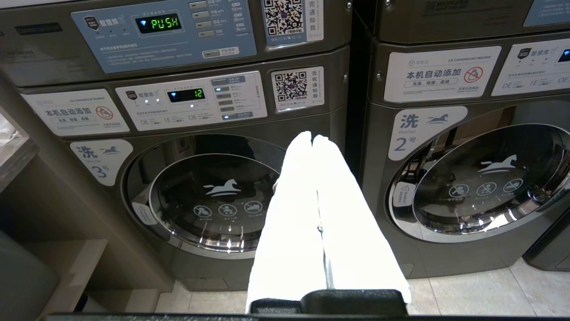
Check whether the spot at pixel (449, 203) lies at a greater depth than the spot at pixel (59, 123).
Yes
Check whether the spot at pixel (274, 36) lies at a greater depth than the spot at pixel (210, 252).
No
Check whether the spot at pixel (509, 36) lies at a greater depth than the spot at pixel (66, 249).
No
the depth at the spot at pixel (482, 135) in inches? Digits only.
26.9
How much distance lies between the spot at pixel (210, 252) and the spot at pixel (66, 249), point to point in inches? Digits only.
18.6
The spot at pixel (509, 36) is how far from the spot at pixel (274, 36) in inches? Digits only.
16.2
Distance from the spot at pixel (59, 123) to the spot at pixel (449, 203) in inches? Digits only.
40.0
